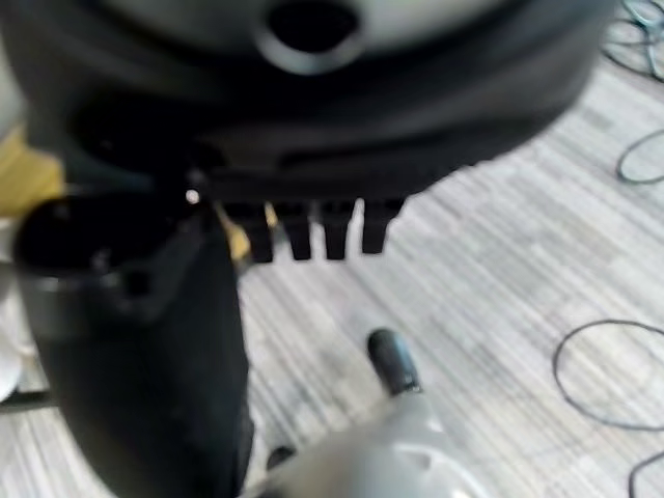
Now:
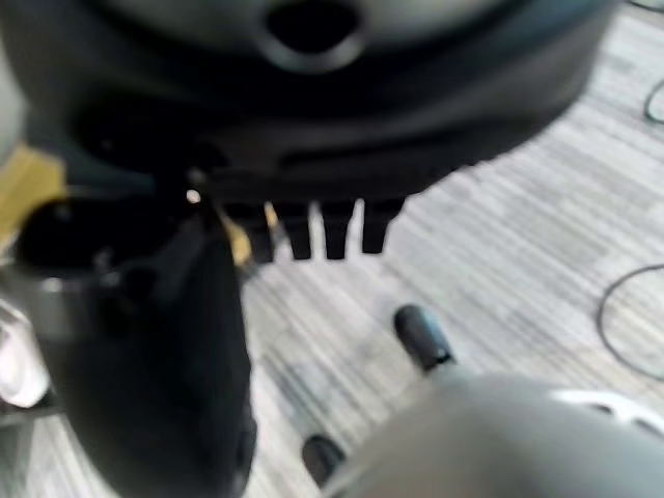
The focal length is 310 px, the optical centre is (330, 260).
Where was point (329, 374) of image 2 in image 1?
[301, 387]
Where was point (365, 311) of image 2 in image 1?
[341, 330]
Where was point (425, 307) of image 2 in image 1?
[398, 332]
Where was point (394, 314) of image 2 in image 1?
[368, 336]
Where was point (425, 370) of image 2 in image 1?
[392, 394]
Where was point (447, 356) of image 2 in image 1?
[414, 383]
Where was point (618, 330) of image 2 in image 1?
[572, 372]
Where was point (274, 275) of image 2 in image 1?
[256, 285]
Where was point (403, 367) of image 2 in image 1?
[371, 388]
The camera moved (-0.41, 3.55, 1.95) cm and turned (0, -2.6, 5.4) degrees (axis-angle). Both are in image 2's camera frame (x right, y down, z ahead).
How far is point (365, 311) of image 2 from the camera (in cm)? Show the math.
Same point in image 1: (341, 330)
Lens distortion: small
Corrected for the turn = (341, 330) rotated by (0, 2.6, -5.4) degrees = (362, 328)
Disparity in y = 328 − 311 = 17 px
Pixels from centre = 328 − 260 = 68 px
Depth = (focal length × move down − pixels from centre × move ahead) / disparity = (310 × 3.55 − 68 × 1.95) / 17 = (1100.5 − 132.6) / 17 = 967.9 / 17 = 56.9 cm
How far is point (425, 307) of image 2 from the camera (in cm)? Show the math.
Same point in image 1: (398, 332)
Lens distortion: small
Corrected for the turn = (398, 332) rotated by (0, 2.6, -5.4) degrees = (419, 325)
Disparity in y = 325 − 307 = 18 px
Pixels from centre = 325 − 260 = 65 px
Depth = (focal length × move down − pixels from centre × move ahead) / disparity = (310 × 3.55 − 65 × 1.95) / 18 = (1100.5 − 126.75) / 18 = 973.75 / 18 = 54.1 cm
